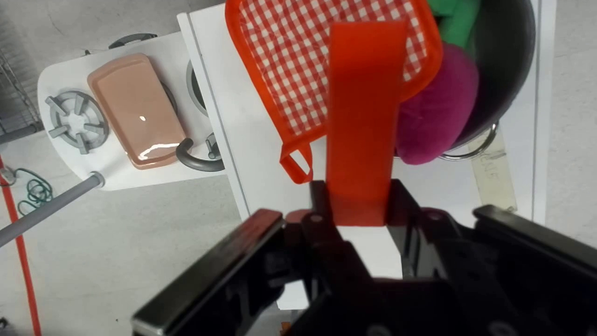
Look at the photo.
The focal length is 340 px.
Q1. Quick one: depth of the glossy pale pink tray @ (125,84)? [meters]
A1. 0.674 meters

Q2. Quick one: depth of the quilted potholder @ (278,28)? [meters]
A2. 0.197 meters

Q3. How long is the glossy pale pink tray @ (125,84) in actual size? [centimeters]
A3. 22.4 centimeters

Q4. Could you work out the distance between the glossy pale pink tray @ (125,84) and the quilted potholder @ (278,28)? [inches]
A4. 23.0 inches

